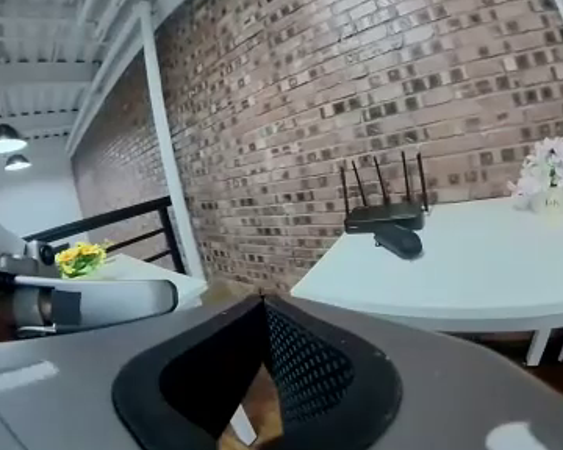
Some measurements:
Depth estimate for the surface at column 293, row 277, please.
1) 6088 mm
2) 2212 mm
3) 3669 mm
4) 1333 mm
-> 4) 1333 mm
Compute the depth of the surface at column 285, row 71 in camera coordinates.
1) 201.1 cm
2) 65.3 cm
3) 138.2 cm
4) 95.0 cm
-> 4) 95.0 cm
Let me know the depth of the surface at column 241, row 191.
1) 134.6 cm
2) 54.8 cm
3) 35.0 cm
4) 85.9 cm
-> 1) 134.6 cm
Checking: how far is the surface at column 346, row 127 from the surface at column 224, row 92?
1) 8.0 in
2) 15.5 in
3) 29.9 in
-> 3) 29.9 in
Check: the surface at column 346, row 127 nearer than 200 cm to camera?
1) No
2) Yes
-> 2) Yes
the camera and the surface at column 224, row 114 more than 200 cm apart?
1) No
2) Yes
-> 1) No
